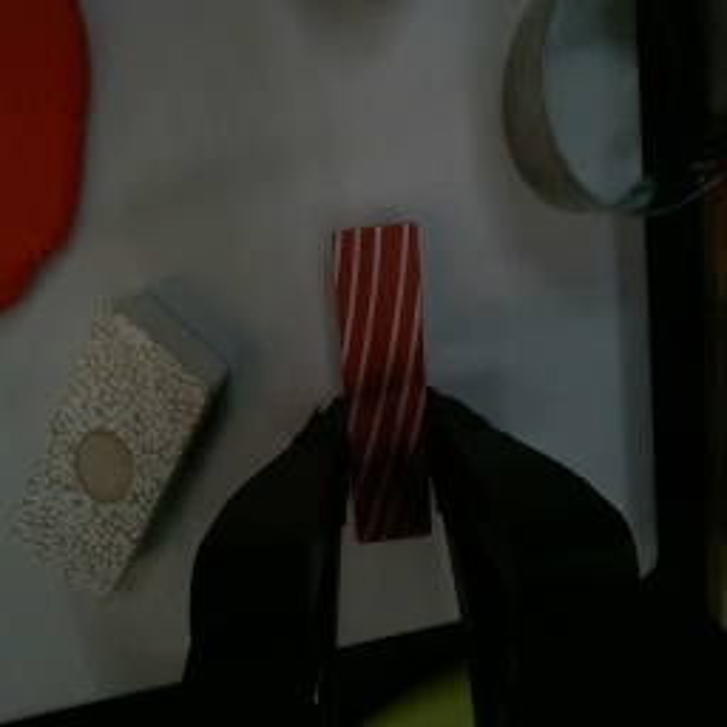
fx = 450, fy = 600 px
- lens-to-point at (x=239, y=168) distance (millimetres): 142
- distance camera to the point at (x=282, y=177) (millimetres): 143
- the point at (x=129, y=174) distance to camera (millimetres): 142
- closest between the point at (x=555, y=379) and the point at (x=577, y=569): point at (x=577, y=569)
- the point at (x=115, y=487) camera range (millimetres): 141
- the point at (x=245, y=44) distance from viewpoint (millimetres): 136
